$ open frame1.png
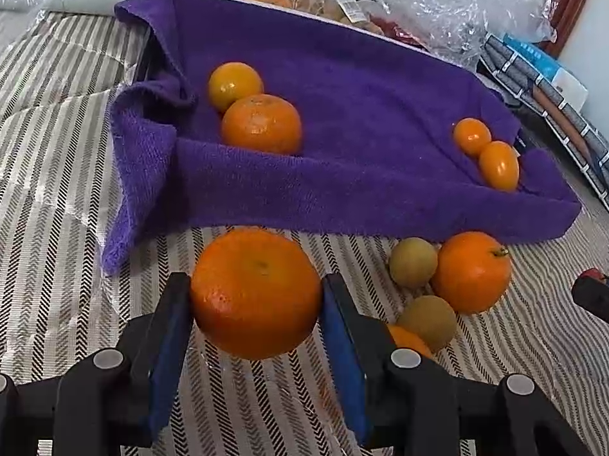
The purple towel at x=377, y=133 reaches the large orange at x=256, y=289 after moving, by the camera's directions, 88 millimeters to the left, 64 millimeters down and 173 millimeters back.
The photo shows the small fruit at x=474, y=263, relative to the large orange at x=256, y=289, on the right.
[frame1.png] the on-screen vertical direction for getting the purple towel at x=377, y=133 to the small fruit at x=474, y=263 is down
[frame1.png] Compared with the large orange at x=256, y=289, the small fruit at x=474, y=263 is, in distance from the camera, farther.
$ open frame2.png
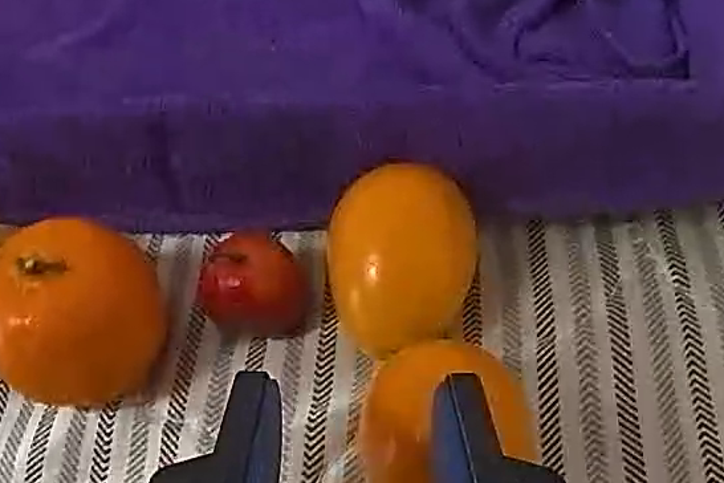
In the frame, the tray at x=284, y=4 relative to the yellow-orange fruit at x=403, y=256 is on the left.
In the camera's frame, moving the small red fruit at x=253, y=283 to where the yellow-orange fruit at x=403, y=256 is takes 31 millimeters to the right, 7 millimeters up and 13 millimeters back.
